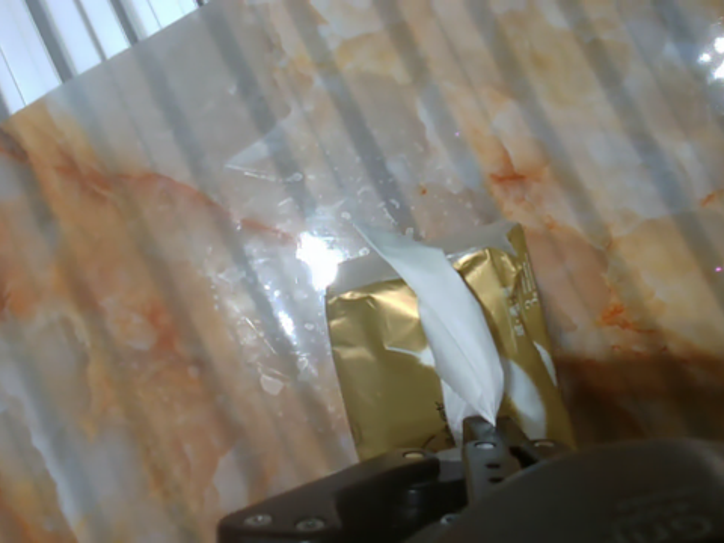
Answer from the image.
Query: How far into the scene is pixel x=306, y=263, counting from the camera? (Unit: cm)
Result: Somewhere near 37.9 cm.
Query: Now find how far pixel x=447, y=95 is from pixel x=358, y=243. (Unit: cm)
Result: I'd say 9.6 cm.
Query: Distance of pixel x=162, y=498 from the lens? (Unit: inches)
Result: Approximately 14.8 in.
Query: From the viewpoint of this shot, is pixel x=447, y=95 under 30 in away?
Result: yep
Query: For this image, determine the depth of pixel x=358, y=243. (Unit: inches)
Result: Depth: 14.9 in.
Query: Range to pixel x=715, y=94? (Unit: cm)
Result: About 36.7 cm from the camera.
